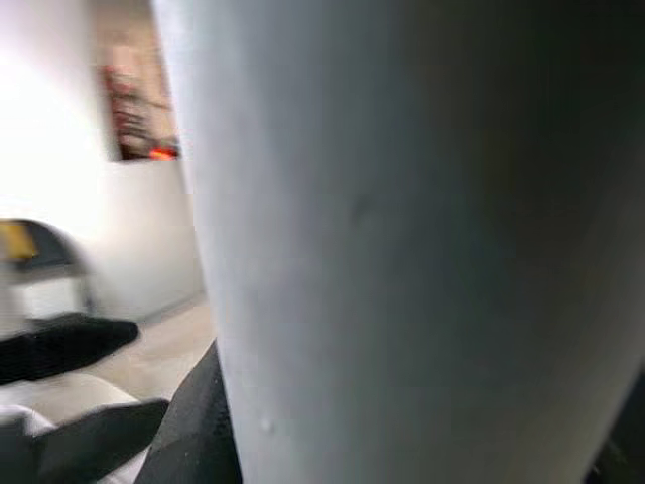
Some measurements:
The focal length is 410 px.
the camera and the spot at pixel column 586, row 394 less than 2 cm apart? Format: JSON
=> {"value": false}
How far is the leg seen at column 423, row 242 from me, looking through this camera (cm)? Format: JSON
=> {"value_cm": 4.3}
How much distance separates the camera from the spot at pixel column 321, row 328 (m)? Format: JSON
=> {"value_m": 0.048}
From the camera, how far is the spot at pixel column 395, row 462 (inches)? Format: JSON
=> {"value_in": 2.1}
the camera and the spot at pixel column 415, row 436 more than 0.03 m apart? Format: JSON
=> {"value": true}
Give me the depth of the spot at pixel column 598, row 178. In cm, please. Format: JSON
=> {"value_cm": 4.3}
